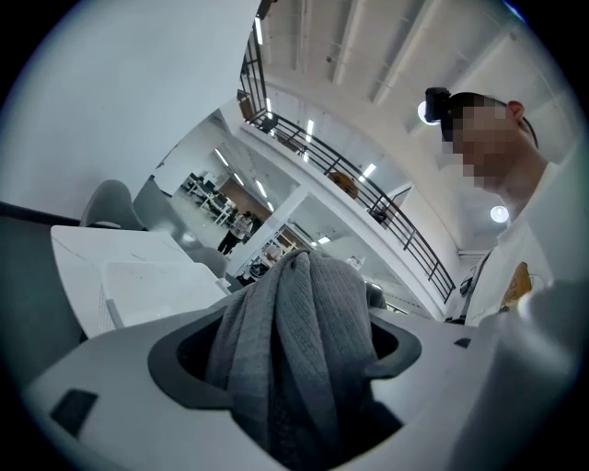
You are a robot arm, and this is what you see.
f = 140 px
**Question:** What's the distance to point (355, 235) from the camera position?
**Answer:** approx. 282.5 cm

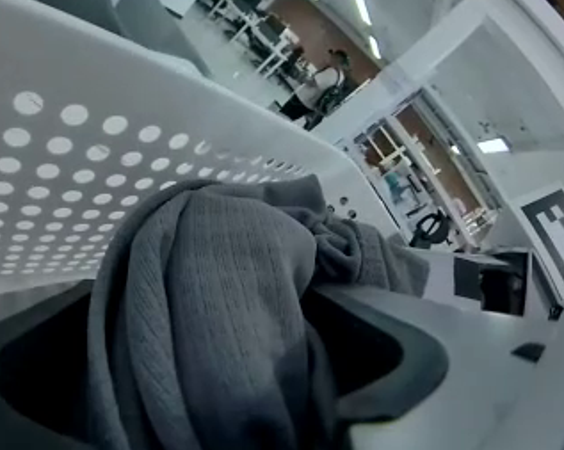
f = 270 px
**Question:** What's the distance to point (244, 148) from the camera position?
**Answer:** approx. 14.1 cm

